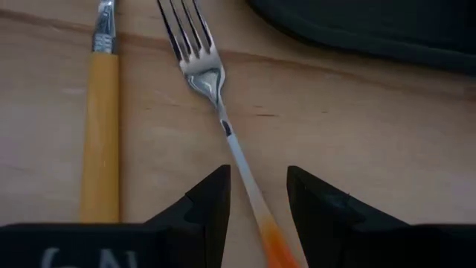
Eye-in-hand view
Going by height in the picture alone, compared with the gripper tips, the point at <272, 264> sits lower.
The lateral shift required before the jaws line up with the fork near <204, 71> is 1.1 inches to the left.
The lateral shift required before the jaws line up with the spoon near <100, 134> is 3.0 inches to the left.
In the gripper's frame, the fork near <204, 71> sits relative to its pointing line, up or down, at 1.8 inches up.
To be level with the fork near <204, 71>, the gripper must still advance 1.2 inches.
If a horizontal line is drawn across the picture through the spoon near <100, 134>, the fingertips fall below it.
